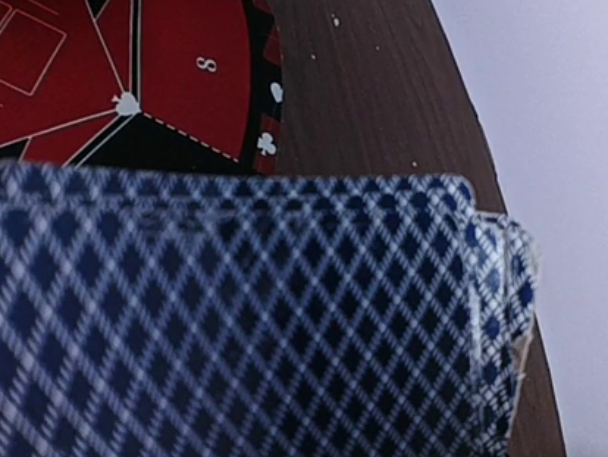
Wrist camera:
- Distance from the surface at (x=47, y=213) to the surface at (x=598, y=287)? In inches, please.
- Close to 20 inches.
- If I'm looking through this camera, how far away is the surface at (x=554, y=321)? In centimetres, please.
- 47 centimetres or so.
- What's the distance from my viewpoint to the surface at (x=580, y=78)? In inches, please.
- That's 16 inches.
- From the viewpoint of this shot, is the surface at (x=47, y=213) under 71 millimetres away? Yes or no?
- Yes.
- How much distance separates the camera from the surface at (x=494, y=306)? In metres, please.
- Roughly 0.06 metres.
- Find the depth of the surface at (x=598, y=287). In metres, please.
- It's about 0.43 metres away.
